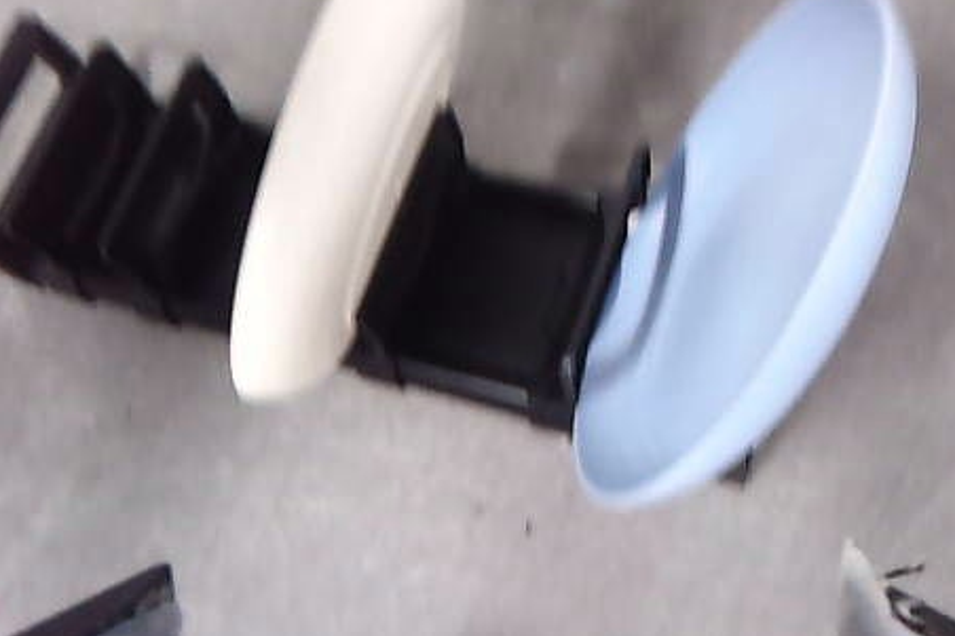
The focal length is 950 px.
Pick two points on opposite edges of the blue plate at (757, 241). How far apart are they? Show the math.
True size ≈ 17.7 cm
Opposite edges: (605, 502), (893, 7)
Apparent size = sqrt((893 - 605)^2 + (502 - 7)^2) = 573 px
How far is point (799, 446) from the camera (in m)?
0.411
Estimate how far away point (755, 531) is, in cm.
40.5
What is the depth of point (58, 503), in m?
0.473
